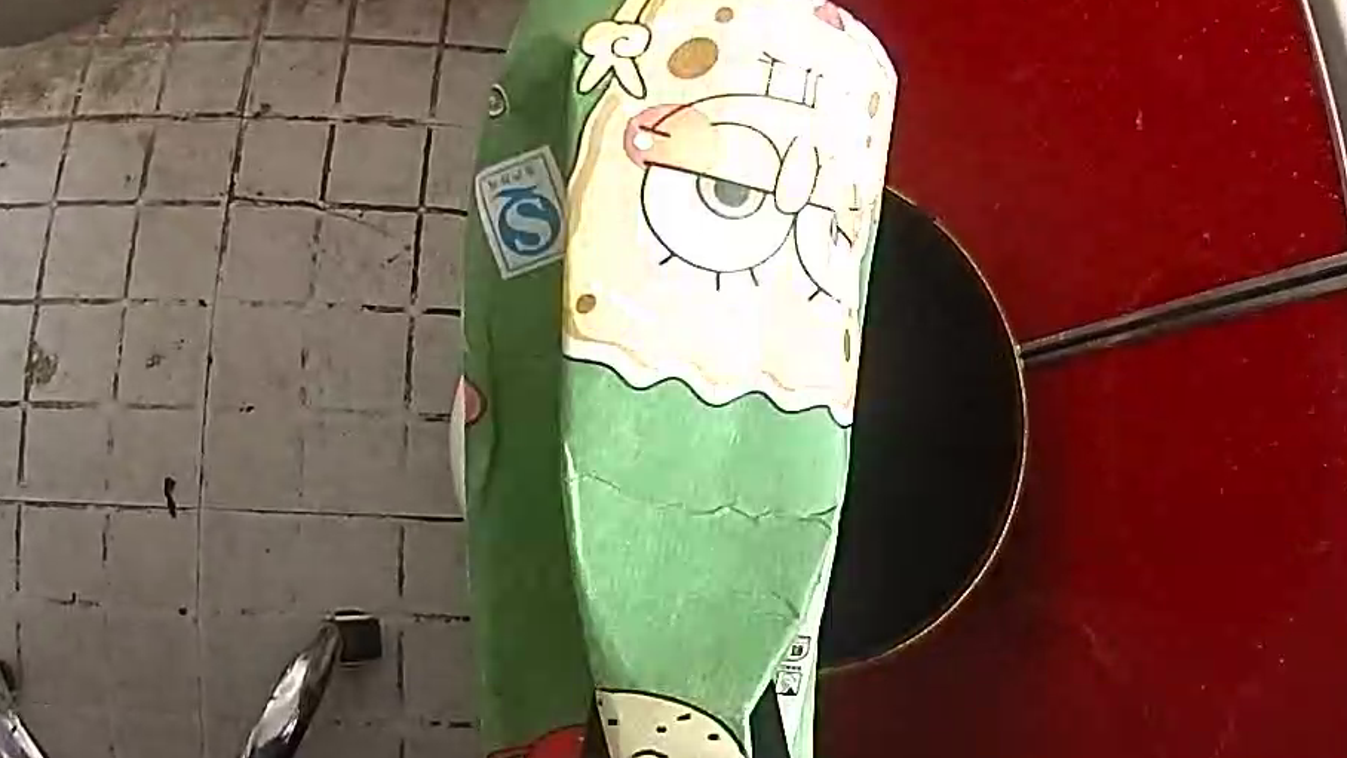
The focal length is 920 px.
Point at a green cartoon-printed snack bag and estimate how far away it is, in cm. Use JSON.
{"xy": [687, 126], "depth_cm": 9.6}
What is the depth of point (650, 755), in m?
0.099
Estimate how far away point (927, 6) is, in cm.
57.8
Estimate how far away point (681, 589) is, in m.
0.101
